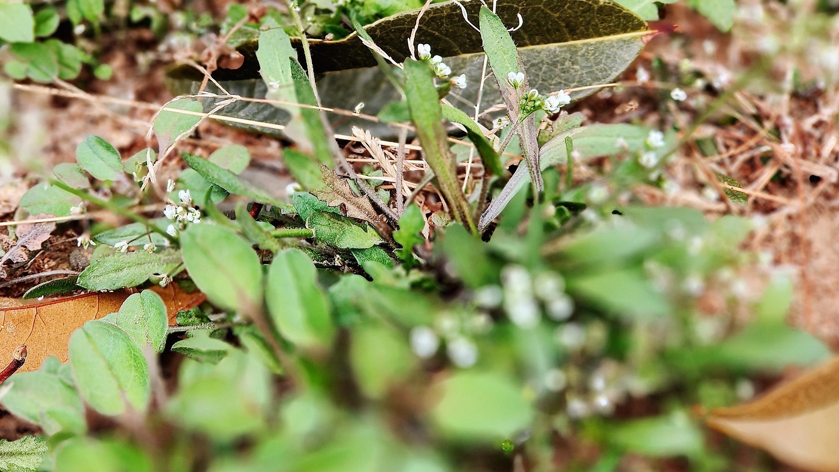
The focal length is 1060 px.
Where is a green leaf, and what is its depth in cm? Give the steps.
Position in the image: (451, 31)
Edge pixels: (175, 91), (645, 28)
Size in the image = √((645 - 175)² + (91 - 28)²) = 474 px
Real size ≈ 12.6 cm
Depth = focal length × real size / size in the image = 1060 × 12.6 / 474 = 28.2 cm
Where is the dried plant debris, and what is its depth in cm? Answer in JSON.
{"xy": [5, 323], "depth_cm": 27.2}
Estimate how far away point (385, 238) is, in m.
0.261
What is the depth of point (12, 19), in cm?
30.5
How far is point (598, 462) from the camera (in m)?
0.203
